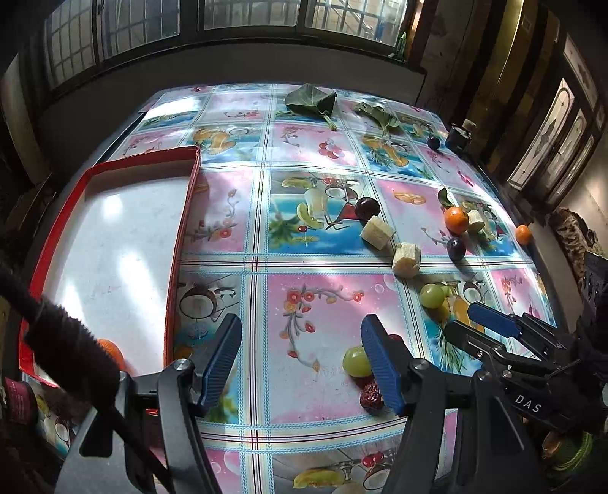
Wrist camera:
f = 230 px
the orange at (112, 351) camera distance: 4.8 inches
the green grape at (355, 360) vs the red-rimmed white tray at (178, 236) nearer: The green grape
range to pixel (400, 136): 16.5 inches
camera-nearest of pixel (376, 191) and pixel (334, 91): Pixel (376, 191)
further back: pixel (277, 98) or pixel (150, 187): Pixel (277, 98)
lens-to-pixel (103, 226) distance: 8.2 inches
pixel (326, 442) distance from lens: 5.2 inches
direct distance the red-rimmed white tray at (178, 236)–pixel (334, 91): 21.0 inches
